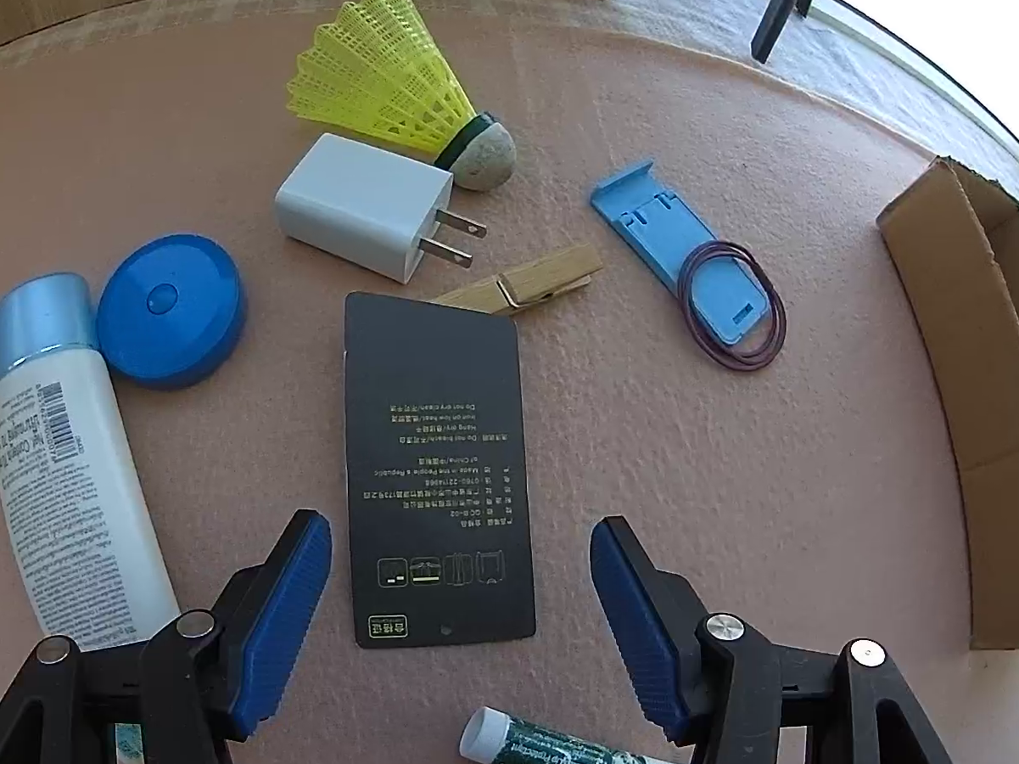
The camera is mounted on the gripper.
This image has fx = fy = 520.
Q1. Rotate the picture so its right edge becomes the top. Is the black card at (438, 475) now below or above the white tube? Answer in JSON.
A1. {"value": "above"}

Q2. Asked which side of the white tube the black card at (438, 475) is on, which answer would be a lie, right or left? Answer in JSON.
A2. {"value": "left"}

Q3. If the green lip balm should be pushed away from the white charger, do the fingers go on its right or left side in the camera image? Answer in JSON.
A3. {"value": "left"}

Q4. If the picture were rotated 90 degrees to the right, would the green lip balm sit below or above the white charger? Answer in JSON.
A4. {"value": "below"}

